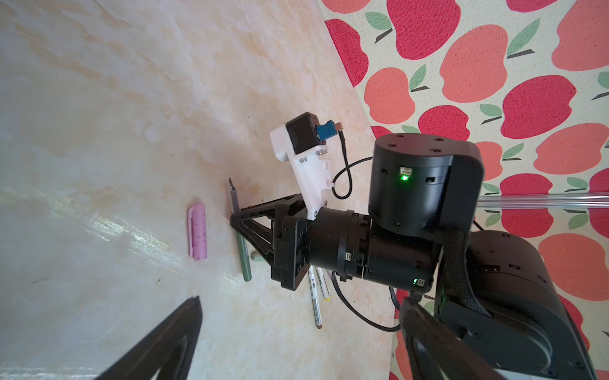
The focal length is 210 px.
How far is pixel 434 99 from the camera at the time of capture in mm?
618

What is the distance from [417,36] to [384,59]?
8.4cm

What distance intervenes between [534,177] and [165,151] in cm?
104.7

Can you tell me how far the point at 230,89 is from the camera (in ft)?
0.94

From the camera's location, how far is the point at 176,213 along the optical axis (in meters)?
0.22

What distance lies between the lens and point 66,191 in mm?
164

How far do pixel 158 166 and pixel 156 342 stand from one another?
0.19 metres

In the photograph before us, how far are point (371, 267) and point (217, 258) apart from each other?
0.18 metres

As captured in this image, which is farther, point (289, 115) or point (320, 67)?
point (320, 67)

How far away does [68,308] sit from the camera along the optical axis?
0.16m

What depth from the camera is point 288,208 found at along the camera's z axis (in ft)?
0.66

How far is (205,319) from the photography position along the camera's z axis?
239 mm

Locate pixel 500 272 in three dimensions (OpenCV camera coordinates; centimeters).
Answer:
(14.0, 5.7, 14.8)

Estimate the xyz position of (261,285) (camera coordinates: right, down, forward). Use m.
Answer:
(-0.055, 0.134, 0.304)

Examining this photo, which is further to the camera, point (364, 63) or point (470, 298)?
point (364, 63)

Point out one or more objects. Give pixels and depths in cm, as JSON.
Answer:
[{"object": "pink cap", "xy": [197, 230], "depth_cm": 23.0}, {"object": "gripped pen", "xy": [243, 253], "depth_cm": 28.1}]

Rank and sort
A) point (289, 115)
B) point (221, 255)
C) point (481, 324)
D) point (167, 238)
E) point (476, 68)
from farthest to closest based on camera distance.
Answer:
point (476, 68) → point (289, 115) → point (221, 255) → point (167, 238) → point (481, 324)

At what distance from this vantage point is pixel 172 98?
22.9 cm
